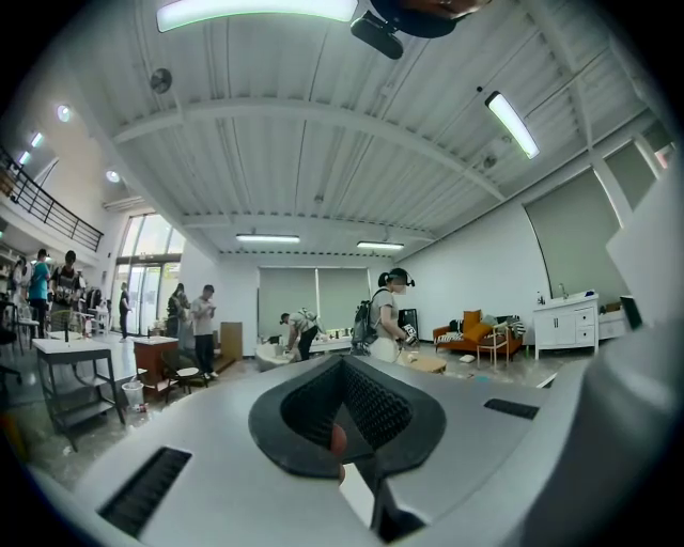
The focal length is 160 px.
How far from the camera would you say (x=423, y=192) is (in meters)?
2.365

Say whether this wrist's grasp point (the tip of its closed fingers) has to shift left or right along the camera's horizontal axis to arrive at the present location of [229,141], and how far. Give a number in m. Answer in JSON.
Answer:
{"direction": "left", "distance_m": 1.244}

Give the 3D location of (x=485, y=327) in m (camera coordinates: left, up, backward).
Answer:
(-2.596, -0.968, -2.254)

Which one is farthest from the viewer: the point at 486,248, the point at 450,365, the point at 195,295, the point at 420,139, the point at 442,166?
the point at 195,295

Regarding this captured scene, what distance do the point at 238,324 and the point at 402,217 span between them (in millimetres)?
4765

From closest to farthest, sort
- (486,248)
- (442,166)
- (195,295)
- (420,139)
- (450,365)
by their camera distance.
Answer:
(420,139), (442,166), (450,365), (486,248), (195,295)

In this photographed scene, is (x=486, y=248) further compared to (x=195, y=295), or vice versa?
(x=195, y=295)

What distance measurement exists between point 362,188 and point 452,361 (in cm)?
341.3

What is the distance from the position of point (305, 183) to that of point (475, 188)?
110.45 inches

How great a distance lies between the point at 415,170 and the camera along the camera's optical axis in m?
1.909

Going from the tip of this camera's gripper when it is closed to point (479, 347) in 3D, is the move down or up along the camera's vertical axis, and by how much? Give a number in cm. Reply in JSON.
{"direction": "down", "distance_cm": 109.1}

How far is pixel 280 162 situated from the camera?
1.692 metres

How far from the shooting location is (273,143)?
1.414m

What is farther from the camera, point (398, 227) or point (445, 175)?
point (398, 227)

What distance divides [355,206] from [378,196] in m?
0.465

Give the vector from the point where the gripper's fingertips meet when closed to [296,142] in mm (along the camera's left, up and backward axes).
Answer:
(505, 1504, -1340)

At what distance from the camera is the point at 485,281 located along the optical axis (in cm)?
271.5

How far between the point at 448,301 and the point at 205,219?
5500 millimetres

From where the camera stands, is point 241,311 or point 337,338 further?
point 337,338

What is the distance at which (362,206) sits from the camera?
276.1 cm

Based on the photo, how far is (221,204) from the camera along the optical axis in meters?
2.159

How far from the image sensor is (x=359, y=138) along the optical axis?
1.465 m

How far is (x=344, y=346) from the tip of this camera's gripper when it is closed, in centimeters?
511.1

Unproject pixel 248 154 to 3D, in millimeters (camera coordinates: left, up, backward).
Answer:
(1094, 1407, -1476)

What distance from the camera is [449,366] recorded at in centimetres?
223.1

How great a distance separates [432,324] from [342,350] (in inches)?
107.84

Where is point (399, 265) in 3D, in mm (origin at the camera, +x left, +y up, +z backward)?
(-1964, 291, -5326)
